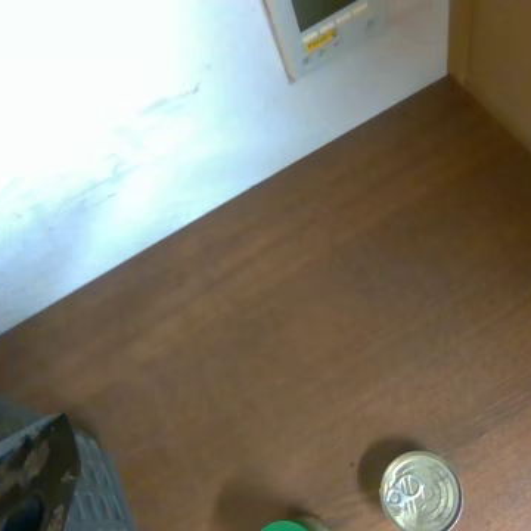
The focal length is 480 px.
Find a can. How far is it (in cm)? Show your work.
Location: (422, 491)
Edge pixels: (381, 491), (460, 491)
Size in pixels = 460 − 381 = 79 px
Actual size ≈ 7.3 cm
Distance = focal length × actual size ÷ size in pixels = 480 × 7.3 ÷ 79 = 44.4 cm
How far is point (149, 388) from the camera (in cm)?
56.7
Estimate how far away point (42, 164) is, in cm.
48.2
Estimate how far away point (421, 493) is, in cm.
44.3
